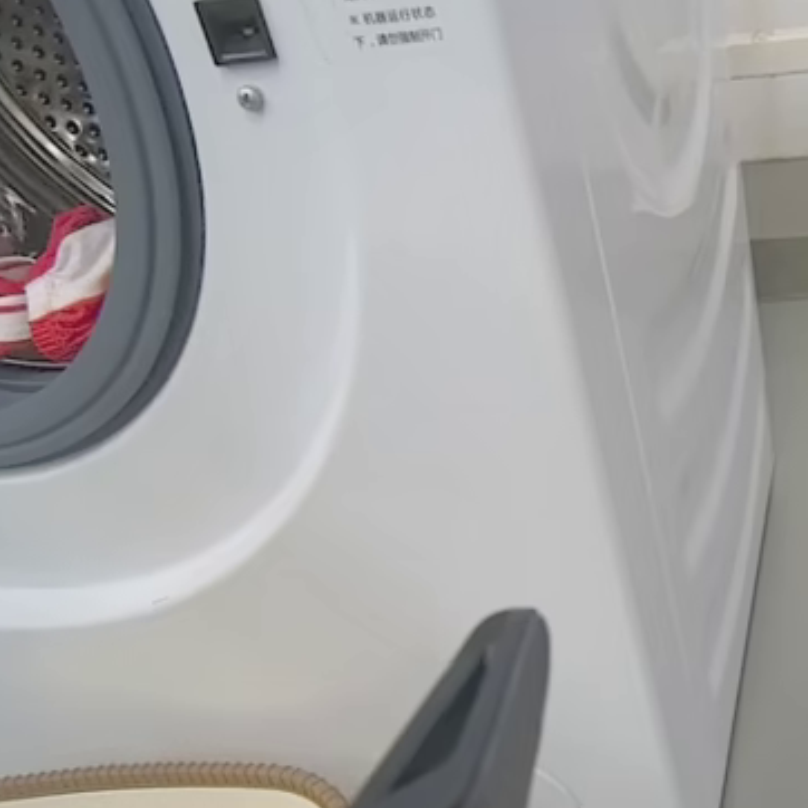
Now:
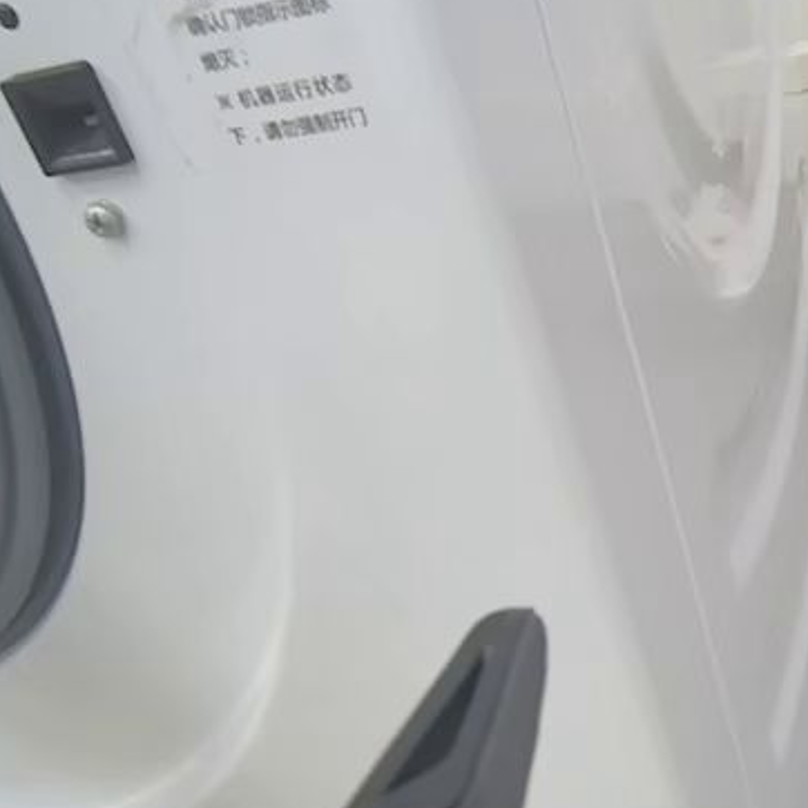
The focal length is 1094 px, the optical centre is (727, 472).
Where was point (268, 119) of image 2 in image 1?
[380, 32]
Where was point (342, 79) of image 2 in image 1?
[430, 10]
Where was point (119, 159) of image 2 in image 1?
[267, 56]
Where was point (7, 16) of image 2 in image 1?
out of view
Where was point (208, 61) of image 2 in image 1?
out of view
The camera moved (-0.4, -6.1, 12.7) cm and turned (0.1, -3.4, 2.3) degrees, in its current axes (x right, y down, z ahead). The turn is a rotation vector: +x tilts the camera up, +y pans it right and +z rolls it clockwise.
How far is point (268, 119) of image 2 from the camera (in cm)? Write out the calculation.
In image 1: (380, 32)
Lens distortion: small
With the camera's turn undone = (380, 32) rotated by (-0.1, 3.4, -2.3) degrees = (434, 55)
Parallax in x = 434 − 268 = 166 px
Pixels from centre = 434 − 727 = -293 px
Depth = (focal length × move right − pixels from centre × move ahead) ÷ parallax = (1094 × (-0.4) − (-293) × 12.7) ÷ 166 = (-437.6 − (-3721.1)) ÷ 166 = 3283.5 ÷ 166 = 19.8 cm
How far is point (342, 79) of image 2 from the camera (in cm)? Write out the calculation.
In image 1: (430, 10)
Lens distortion: small
With the camera's turn undone = (430, 10) rotated by (-0.1, 3.4, -2.3) degrees = (481, 30)
Parallax in x = 481 − 342 = 139 px
Pixels from centre = 481 − 727 = -246 px
Depth = (focal length × move right − pixels from centre × move ahead) ÷ parallax = (1094 × (-0.4) − (-246) × 12.7) ÷ 139 = (-437.6 − (-3124.2)) ÷ 139 = 2686.6 ÷ 139 = 19.3 cm
